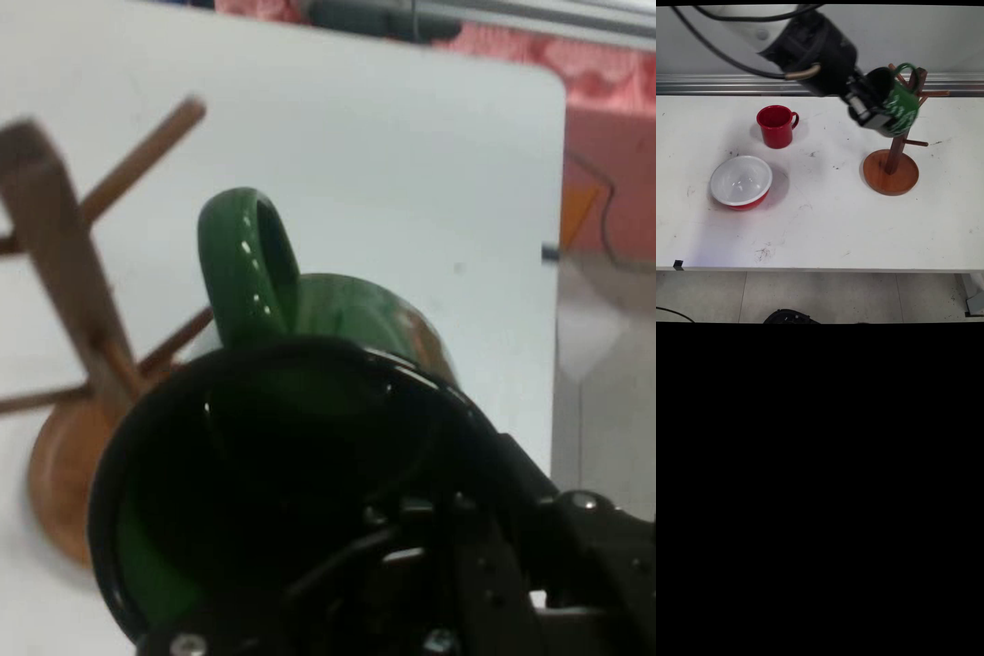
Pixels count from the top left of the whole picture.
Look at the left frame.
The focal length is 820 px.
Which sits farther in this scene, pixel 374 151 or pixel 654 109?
pixel 654 109

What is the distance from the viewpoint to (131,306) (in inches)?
23.54

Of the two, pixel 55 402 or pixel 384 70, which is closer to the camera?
pixel 55 402

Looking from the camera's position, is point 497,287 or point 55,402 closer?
point 55,402

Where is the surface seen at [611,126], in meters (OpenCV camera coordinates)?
(0.381, -0.272, 1.112)

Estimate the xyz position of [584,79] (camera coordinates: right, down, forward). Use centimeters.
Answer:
(33.5, -32.5, 108.3)

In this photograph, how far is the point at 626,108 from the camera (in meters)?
1.087

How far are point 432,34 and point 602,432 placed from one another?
63.4 centimetres

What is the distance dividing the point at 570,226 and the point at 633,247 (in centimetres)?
11.8

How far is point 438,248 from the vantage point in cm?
63.9

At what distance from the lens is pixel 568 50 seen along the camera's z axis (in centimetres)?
108.0

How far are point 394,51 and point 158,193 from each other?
0.843ft

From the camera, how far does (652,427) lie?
4.118ft

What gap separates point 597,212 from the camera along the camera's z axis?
4.187ft

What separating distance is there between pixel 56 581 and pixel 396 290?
0.987ft

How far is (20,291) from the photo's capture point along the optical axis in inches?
23.47

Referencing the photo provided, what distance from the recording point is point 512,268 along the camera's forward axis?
63.3cm
